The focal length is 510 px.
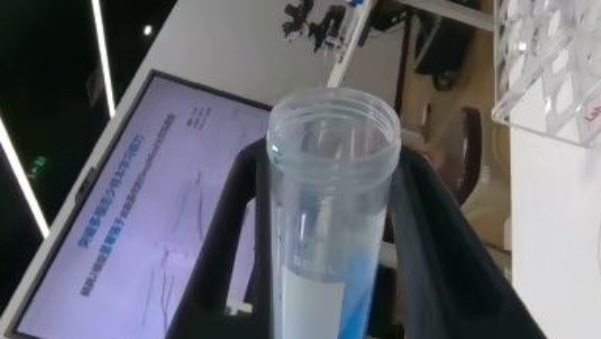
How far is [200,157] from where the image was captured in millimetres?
3255

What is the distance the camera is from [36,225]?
246.58 inches

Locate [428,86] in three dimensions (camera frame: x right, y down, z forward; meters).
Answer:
(0.895, -0.580, 3.572)

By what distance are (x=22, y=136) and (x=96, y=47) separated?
4.509ft

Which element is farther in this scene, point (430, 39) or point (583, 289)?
point (430, 39)

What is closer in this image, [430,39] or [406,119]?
[430,39]

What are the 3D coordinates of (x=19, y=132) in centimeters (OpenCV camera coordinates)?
(-309.9, -41.4, 546.3)

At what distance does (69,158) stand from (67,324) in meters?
4.205

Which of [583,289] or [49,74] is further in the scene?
[49,74]

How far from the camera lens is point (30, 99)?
17.831 feet

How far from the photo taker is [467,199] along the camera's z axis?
4.096 ft

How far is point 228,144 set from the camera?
335.0 centimetres

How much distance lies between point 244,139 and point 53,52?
334.7 centimetres

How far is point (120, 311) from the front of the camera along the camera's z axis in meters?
2.674

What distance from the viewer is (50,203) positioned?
624.8 centimetres

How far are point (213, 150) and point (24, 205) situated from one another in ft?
12.688

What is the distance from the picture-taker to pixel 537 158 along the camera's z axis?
40.9cm
